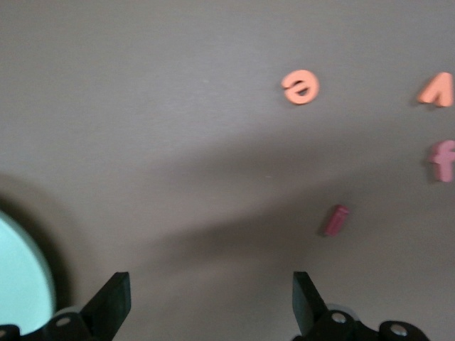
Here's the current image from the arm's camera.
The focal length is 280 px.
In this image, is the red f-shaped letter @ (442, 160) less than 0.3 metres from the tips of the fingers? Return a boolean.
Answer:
True
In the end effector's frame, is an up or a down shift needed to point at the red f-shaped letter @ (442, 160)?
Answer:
Up
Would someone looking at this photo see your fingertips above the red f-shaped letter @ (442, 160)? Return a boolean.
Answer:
False
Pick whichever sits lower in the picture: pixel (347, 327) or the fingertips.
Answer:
Pixel (347, 327)
